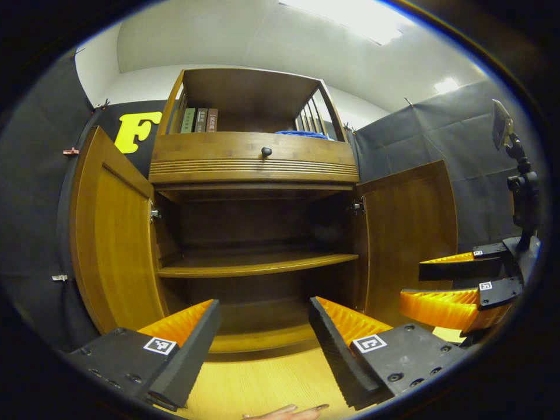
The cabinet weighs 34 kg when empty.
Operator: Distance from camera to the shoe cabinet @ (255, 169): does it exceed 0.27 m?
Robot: yes
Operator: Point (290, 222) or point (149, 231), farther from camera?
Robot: point (290, 222)
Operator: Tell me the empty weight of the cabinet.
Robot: The cabinet weighs 34 kg when empty.
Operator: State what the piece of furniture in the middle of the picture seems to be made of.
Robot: It seems to be made of wood.
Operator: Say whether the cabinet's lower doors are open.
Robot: Yes, they are open.
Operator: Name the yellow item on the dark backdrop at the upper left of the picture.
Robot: A letter F
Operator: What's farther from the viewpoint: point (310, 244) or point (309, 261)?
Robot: point (310, 244)
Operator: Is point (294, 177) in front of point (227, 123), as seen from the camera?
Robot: yes
